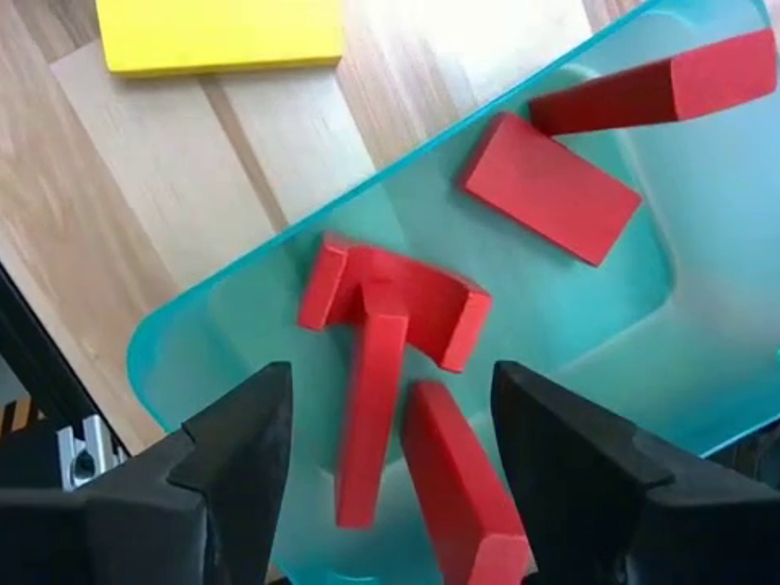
Give your best guess for how wide the red block at (675,90) is. 14 millimeters
Depth of the red block at (675,90) from the viewer? 119 millimeters
how long is the thing, the red block at (675,90) 69 millimeters
How far from the camera would you say the yellow block at (164,34) is? 164 millimeters
